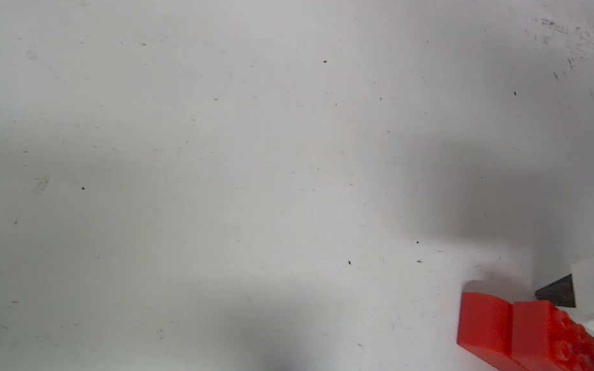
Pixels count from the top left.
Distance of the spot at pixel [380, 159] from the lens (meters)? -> around 0.296 m
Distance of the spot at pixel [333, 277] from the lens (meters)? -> around 0.247 m
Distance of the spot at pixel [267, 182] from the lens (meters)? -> around 0.242 m
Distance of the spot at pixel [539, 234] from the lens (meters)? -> around 0.363 m
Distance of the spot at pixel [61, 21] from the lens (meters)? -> around 0.202 m
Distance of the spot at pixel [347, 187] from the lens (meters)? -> around 0.273 m
